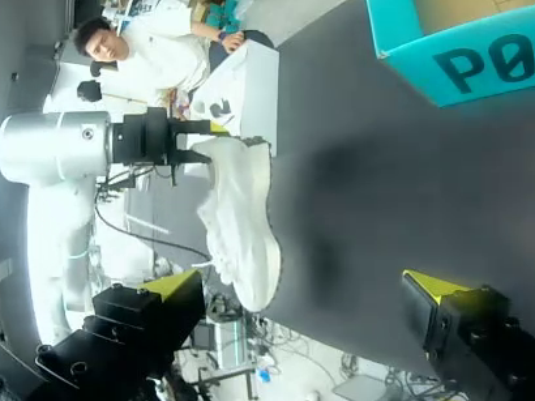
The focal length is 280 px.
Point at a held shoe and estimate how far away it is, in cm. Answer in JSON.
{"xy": [239, 225], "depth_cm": 39.6}
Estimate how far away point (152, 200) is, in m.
1.730
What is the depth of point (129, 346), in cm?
5.2
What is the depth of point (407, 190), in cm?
38.3
